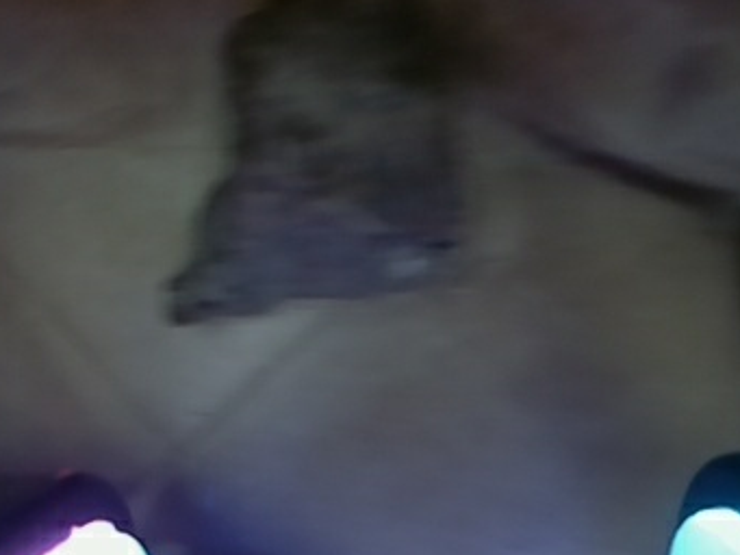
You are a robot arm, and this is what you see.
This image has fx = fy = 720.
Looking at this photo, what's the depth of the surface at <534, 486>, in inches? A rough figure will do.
approximately 3in
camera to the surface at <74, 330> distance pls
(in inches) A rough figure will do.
approximately 4in
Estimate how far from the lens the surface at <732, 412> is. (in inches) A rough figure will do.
approximately 4in
